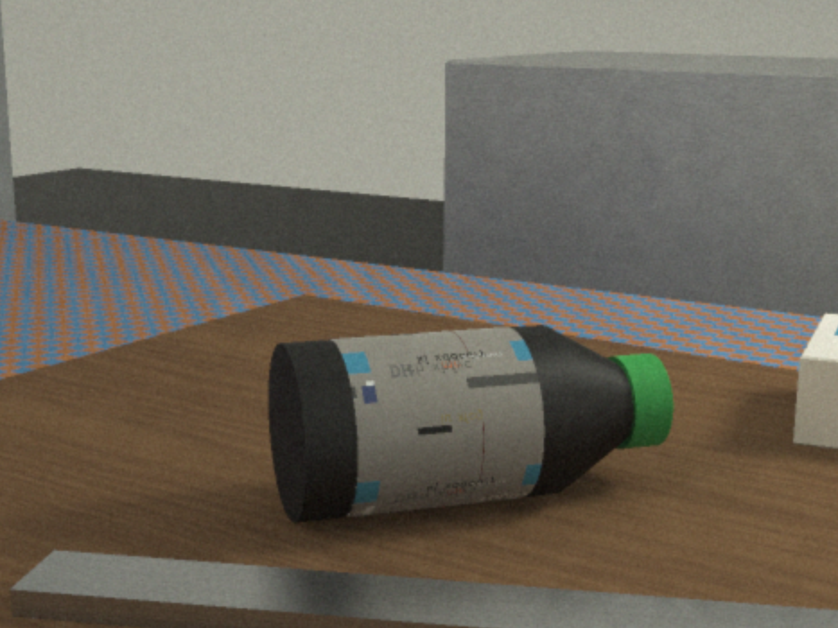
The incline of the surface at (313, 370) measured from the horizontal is 32°.
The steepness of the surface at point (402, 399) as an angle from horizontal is 57°.
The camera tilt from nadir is 77°.
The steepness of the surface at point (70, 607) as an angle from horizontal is 90°.
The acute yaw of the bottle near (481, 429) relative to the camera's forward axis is 73°.
